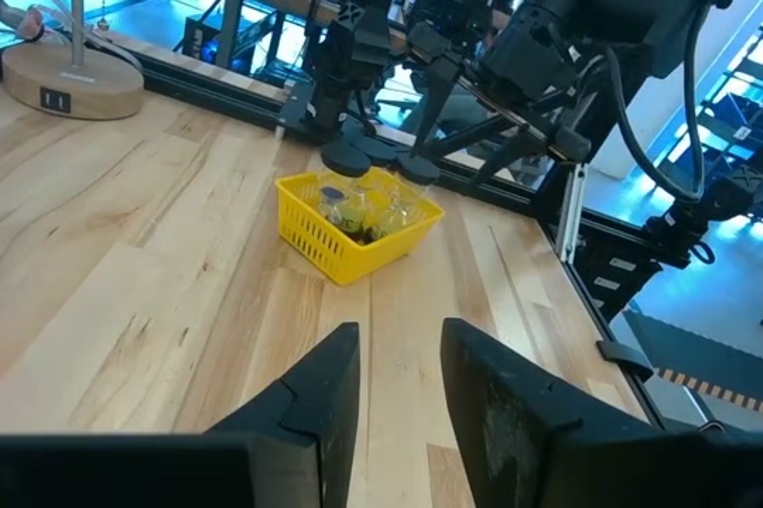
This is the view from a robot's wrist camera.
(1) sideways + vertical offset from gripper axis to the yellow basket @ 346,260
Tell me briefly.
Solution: You'd move 2.5 cm left and 8.1 cm down.
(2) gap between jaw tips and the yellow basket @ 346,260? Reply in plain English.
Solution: Straight-line range from the fingertips to the yellow basket @ 346,260: 28.7 cm.
